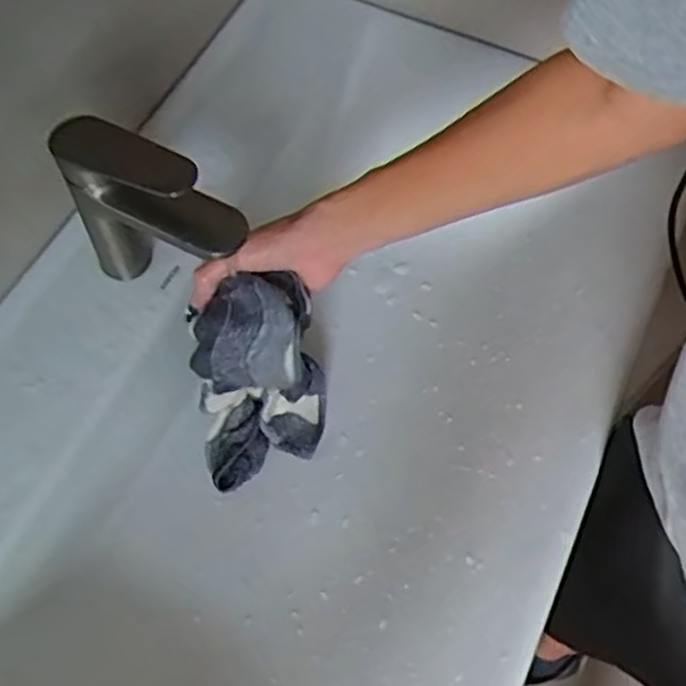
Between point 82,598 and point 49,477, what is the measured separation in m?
0.104

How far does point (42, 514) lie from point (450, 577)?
324 millimetres

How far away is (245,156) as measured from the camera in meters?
0.703

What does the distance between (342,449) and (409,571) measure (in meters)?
0.151

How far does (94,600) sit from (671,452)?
0.454 m

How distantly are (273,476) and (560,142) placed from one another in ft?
1.321

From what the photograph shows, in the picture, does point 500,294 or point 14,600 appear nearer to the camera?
point 14,600

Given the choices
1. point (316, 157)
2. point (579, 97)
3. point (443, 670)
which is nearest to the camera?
point (579, 97)

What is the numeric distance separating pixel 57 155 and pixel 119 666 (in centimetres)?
39.2

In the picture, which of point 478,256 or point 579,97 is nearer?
point 579,97

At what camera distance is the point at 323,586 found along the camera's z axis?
0.646 m

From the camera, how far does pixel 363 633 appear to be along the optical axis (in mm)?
593

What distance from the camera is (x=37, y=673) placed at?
0.555 metres

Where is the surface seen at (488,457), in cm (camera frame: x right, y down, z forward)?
(12.2, 9.6, 63.2)

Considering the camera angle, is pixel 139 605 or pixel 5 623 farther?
pixel 139 605

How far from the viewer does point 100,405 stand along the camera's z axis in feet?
2.011

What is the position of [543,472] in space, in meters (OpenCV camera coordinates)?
(0.160, 0.103, 0.600)

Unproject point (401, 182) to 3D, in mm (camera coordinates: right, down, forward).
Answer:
(42, -117, 550)

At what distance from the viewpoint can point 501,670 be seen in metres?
0.526

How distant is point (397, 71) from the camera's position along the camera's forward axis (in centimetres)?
80.5

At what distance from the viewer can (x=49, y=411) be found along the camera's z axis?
1.987 ft

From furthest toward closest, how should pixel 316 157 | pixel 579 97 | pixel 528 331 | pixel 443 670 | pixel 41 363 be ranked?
1. pixel 316 157
2. pixel 528 331
3. pixel 41 363
4. pixel 443 670
5. pixel 579 97

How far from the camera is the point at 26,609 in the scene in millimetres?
580
